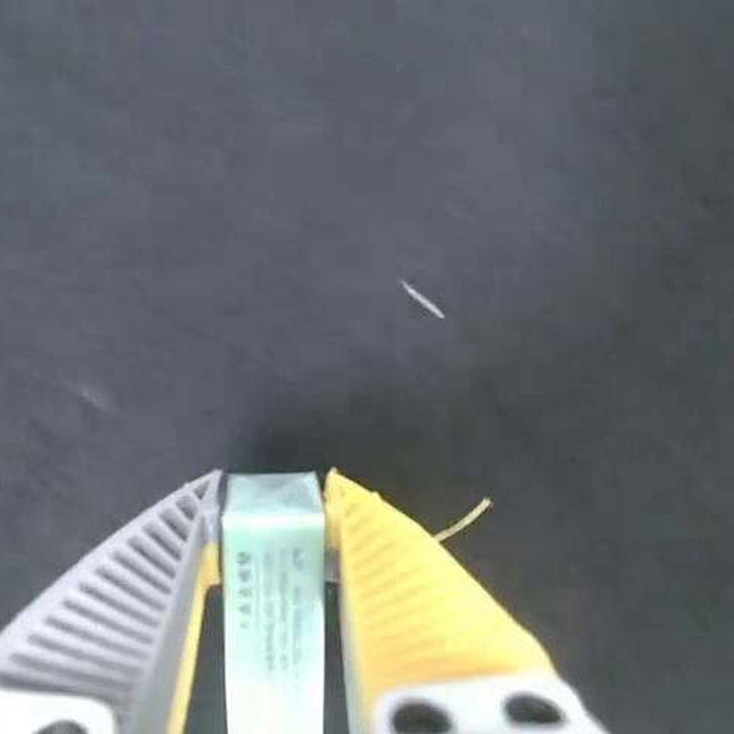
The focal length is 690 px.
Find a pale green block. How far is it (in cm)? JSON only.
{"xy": [271, 612], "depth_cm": 12.5}
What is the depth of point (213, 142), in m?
0.146
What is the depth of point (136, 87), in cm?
14.1
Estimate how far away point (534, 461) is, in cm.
17.2
